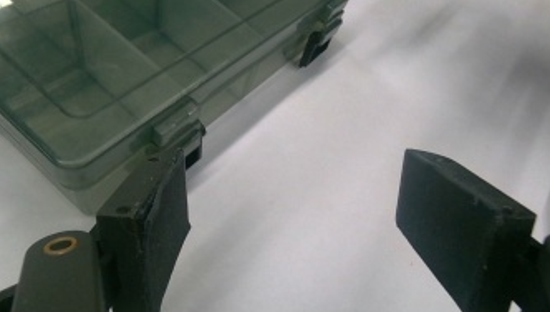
From where the camera is, is the spot at pixel column 496, row 190 the more distant one compared to the spot at pixel column 471, row 47? Answer yes or no.
=> no
How far away from the viewer does the spot at pixel column 265, row 214 sit (cm)?
=> From the viewpoint of this photo, the spot at pixel column 265, row 214 is 16.4 cm away.
Please compute the straight-line distance between the spot at pixel column 265, row 214 and the spot at pixel column 110, row 190. (in cm)
=> Between the spot at pixel column 265, row 214 and the spot at pixel column 110, row 190, the distance is 7.3 cm.
